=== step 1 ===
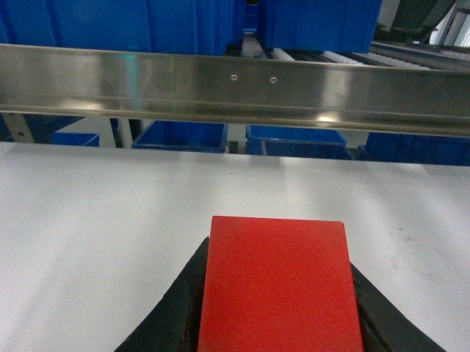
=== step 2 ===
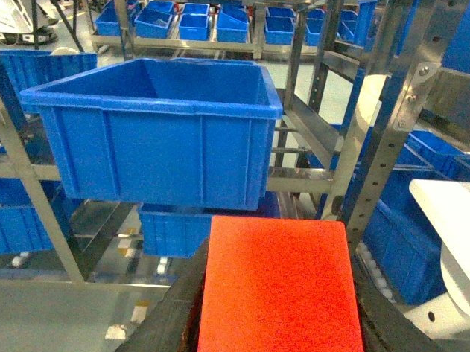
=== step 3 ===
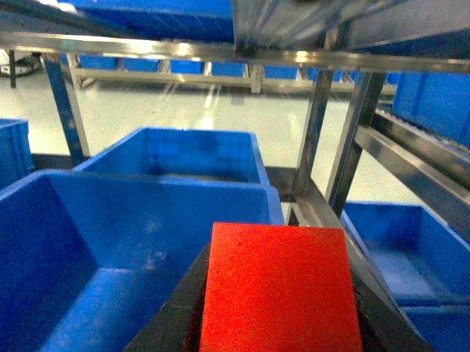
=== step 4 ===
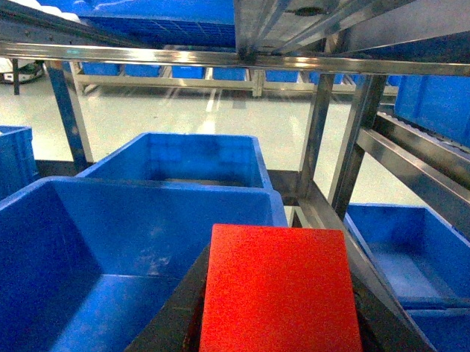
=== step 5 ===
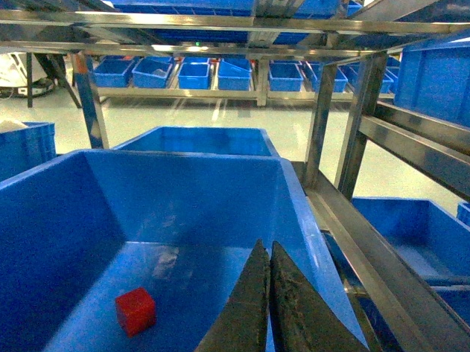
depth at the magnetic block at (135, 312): 34.9 cm.
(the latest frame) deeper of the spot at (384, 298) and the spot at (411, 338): The spot at (384, 298).
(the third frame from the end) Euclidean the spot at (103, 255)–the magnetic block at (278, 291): 49.8 cm.
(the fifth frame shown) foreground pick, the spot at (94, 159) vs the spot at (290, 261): The spot at (290, 261).
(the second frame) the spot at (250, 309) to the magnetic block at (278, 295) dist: 0.7 cm.
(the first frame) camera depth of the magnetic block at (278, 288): 6.9 cm.
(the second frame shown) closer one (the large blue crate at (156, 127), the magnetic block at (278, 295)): The magnetic block.
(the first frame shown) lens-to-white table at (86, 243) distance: 38.2 cm.
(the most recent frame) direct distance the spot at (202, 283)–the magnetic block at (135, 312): 12.4 cm.
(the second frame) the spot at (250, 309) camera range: 6.4 cm.
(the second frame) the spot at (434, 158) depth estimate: 125.7 cm.
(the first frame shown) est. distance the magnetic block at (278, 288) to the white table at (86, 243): 37.7 cm.
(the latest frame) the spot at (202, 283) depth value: 45.4 cm.
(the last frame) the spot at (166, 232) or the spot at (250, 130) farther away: The spot at (250, 130).
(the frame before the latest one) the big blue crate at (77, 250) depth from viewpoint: 48.9 cm.
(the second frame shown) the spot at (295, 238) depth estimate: 7.2 cm.
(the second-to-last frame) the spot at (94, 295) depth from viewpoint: 46.4 cm.
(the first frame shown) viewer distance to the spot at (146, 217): 42.3 cm.
